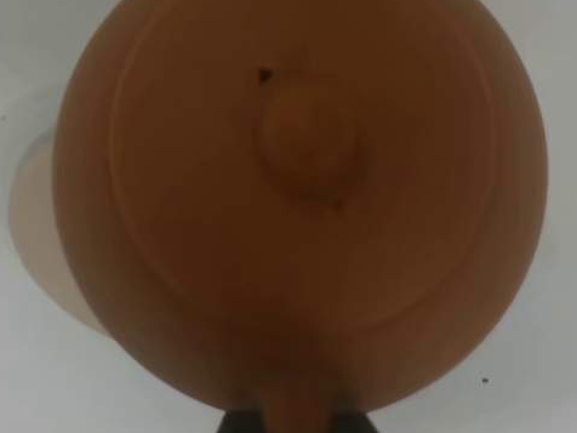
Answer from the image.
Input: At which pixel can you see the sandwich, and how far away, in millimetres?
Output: not in view
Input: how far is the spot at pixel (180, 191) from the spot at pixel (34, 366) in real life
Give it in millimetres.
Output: 195
